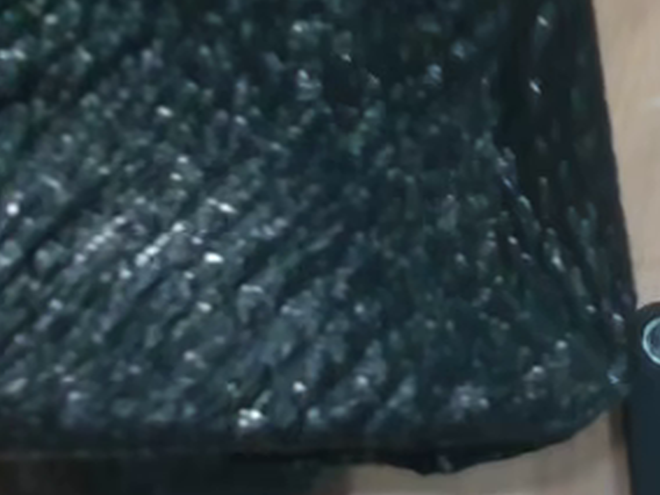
Operator: Camera-wise, the spot at pixel (431,326) or the spot at pixel (547,456), which is closer?
(a) the spot at pixel (547,456) (b) the spot at pixel (431,326)
Robot: b
Operator: Find the distance between the spot at pixel (635,180) and the camera.
(a) 565 mm (b) 399 mm
Robot: b
Operator: I want to know how far the spot at pixel (300,277) is from the camera.
(a) 278 mm (b) 430 mm
Robot: a
Operator: camera to the spot at pixel (210,442) distance pls
(a) 540 mm (b) 268 mm
Robot: b
Operator: Is the separation between the spot at pixel (177,175) and the camera under 700 mm?
(a) Yes (b) No
Robot: a
Operator: What is the depth value of the spot at pixel (128,370)?
(a) 154 mm (b) 270 mm
Robot: b
